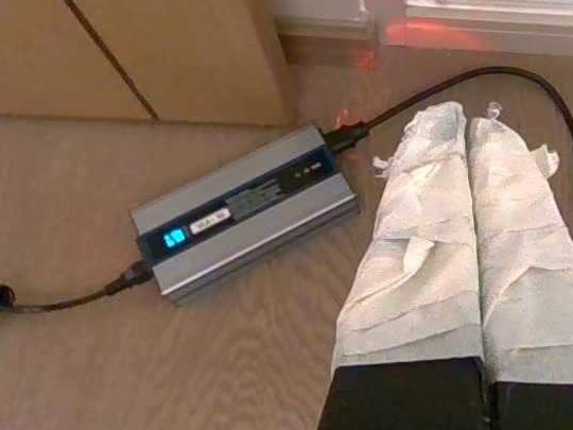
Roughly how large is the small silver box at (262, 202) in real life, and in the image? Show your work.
True span ≈ 22.5 cm
Opposite edges: (146, 261), (336, 166)
Span in pixels = sqrt((336 - 146)^2 + (261 - 166)^2) = 212 px
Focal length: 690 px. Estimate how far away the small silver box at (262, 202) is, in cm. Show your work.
Depth = focal length * true span / span in pixels = 690 * 22.5 / 212 = 73.2 cm
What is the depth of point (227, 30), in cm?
64.9
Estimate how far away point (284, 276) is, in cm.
76.9
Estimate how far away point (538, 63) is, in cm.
86.3
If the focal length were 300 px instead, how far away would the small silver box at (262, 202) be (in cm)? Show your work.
Depth = focal length * true span / span in pixels = 300 * 22.5 / 212 = 31.8 cm
